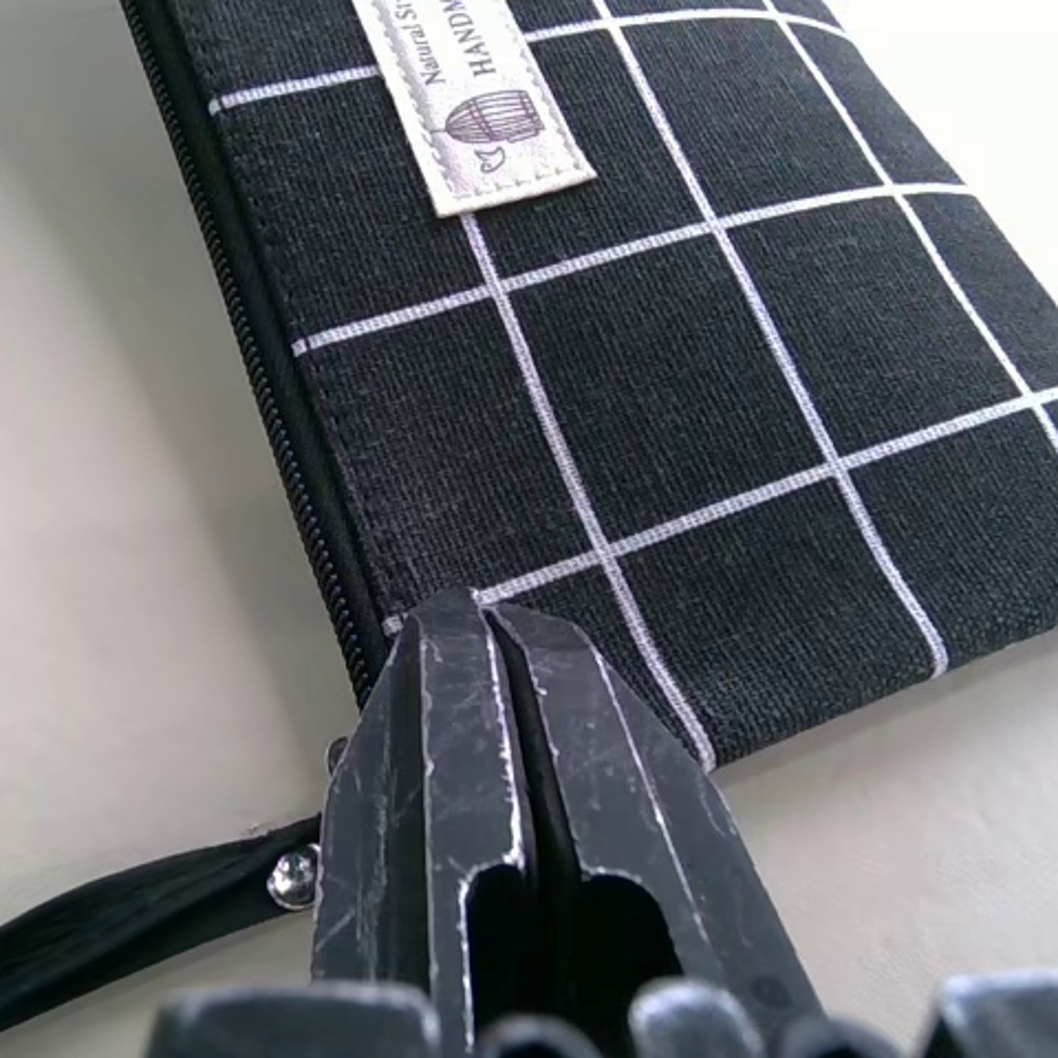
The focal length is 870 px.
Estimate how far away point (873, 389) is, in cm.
13.1
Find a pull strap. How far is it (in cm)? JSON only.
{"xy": [113, 926], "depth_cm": 10.7}
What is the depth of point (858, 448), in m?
0.13
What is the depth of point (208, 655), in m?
0.12
